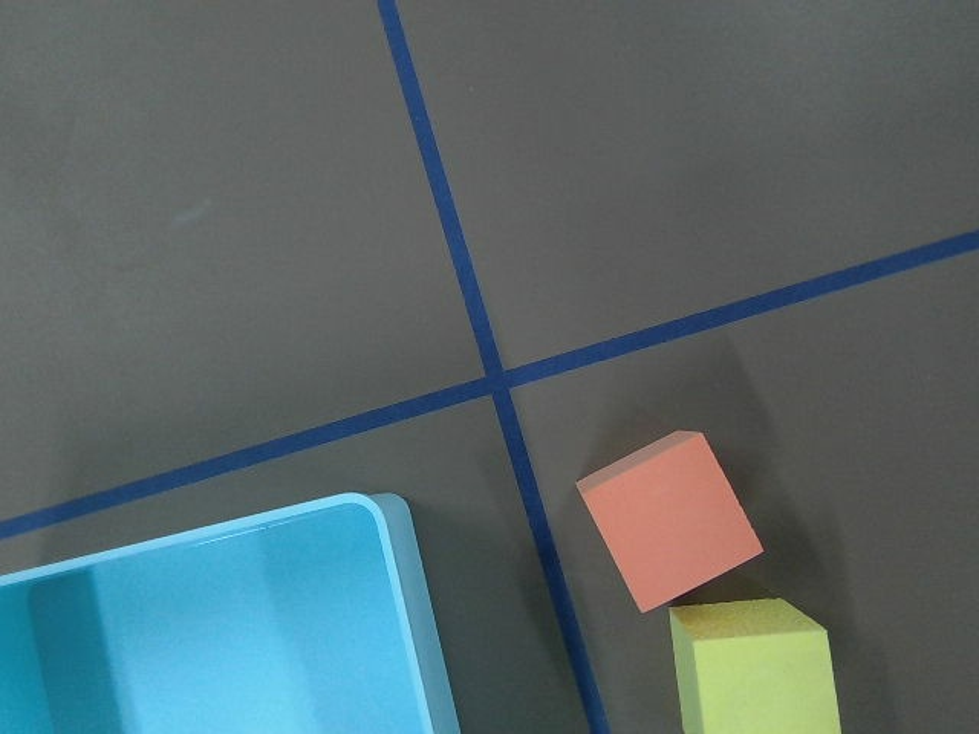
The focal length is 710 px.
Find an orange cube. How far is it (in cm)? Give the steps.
Position in the image: (670, 520)
Edges: (610, 548), (730, 487)
Apparent span = √((730 - 610)² + (548 - 487)²) = 135 px
True span ≈ 6.1 cm
Depth = focal length × true span / apparent span = 710 × 6.1 / 135 = 32.1 cm
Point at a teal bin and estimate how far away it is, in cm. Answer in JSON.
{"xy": [283, 620], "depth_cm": 38.3}
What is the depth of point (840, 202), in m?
0.385
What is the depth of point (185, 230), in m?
0.404
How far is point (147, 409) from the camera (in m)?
0.398
